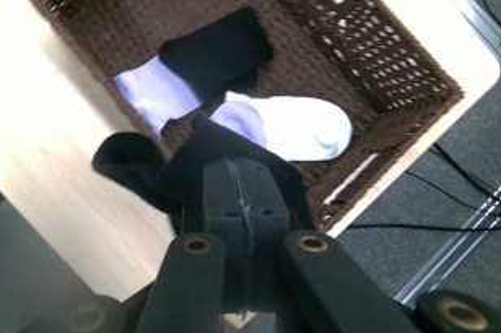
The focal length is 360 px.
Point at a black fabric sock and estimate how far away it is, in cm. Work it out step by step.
Location: (217, 56)
Opposite edges: (180, 76), (265, 39)
Apparent size = √((265 - 180)² + (76 - 39)²) = 93 px
Actual size ≈ 11.5 cm
Distance from the camera = focal length · actual size / apparent size = 360 · 11.5 / 93 = 44.5 cm
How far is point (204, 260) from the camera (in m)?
0.067
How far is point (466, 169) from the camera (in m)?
1.191
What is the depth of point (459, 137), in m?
1.190
